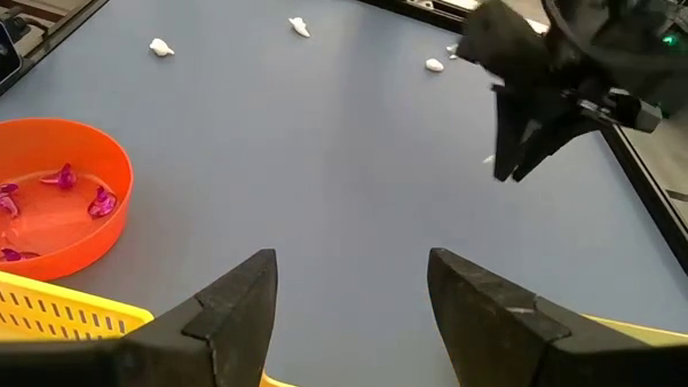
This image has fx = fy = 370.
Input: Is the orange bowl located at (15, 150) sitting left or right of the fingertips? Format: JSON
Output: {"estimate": "left"}
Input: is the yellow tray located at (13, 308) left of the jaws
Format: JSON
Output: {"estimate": true}
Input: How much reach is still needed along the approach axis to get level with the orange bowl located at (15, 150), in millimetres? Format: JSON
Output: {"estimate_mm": 167}
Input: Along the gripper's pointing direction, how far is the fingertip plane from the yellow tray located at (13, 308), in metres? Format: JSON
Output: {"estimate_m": 0.075}
